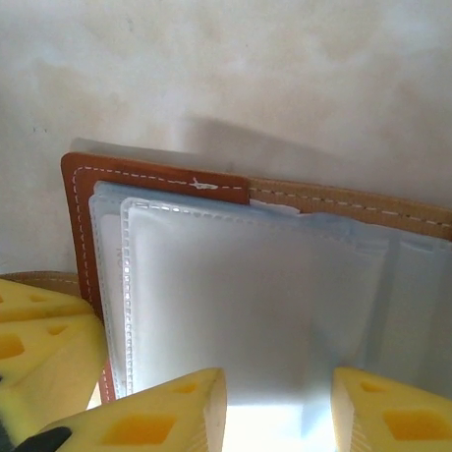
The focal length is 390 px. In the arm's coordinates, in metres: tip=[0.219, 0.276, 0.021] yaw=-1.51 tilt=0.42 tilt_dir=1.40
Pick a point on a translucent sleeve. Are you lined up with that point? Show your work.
Translucent sleeve: pixel (258, 285)
Going straight down, the gripper lands at: (286, 374)
Offset right in the image ≈ -0.008 m
Offset up in the image ≈ 0.024 m
Image right, in the arm's axes = (cos(yaw), sin(yaw)) = (cos(-1.51), sin(-1.51)) = (0.061, -0.998)
Image up, in the arm's axes = (-sin(yaw), cos(yaw)) = (0.998, 0.061)
Move = offset right * image right + offset up * image up = -0.008 * (0.061, -0.998) + 0.024 * (0.998, 0.061) = (0.023, 0.009) m
Goal = tip + move = (0.219, 0.276) + (0.023, 0.009) = (0.242, 0.285) m
Length of the move = sqrt(0.023^2 + 0.009^2) = 0.025 m
Lined up (within 0.02 m)? 0.025 >= 0.02, so no
